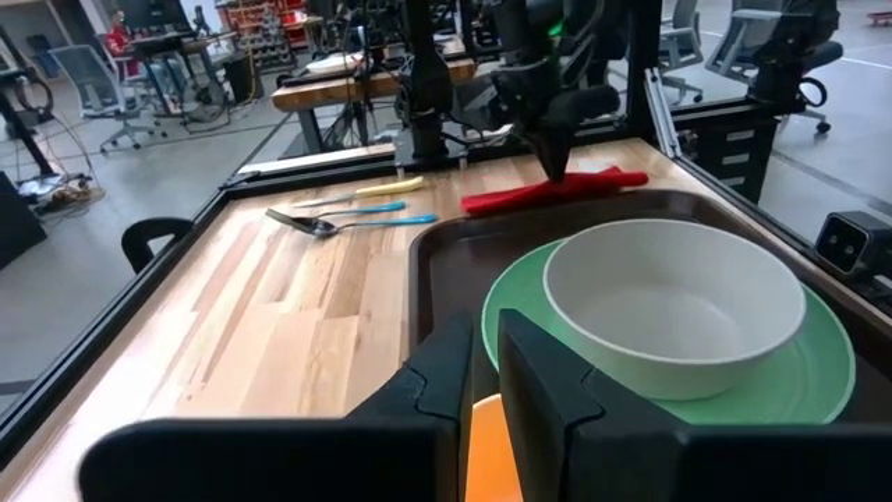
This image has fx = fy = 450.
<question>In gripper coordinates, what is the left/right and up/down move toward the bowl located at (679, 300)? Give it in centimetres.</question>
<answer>You'd move 19.1 centimetres to the right and 11.7 centimetres down.</answer>
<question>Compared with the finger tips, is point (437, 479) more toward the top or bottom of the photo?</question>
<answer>Point (437, 479) is closer to the bottom edge than the finger tips.</answer>
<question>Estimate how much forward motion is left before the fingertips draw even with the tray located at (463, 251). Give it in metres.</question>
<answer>The tray located at (463, 251) is 0.417 metres ahead.</answer>
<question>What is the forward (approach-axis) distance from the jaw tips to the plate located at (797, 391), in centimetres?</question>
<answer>15.6 centimetres.</answer>
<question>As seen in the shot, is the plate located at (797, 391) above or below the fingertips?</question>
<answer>In the shot, the plate located at (797, 391) is below the fingertips.</answer>
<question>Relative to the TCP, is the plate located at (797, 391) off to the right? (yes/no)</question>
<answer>yes</answer>
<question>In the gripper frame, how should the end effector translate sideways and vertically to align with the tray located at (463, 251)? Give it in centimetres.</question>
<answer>Aligning the claw with the tray located at (463, 251) in the gripper frame takes 0.5 centimetres to the right and 12.7 centimetres down.</answer>
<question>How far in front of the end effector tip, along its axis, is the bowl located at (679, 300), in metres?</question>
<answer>Close to 0.261 metres.</answer>
